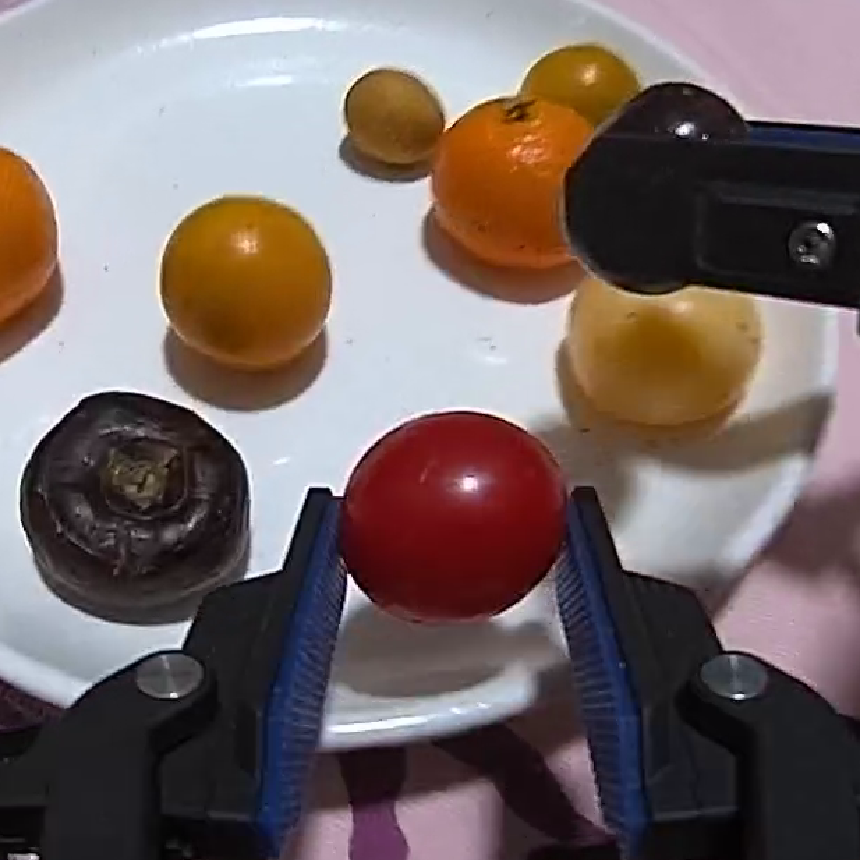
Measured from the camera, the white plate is two hundred sixty-one millimetres away.
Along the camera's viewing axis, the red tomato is one hundred seven millimetres out.
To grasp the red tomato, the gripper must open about thirty millimetres.
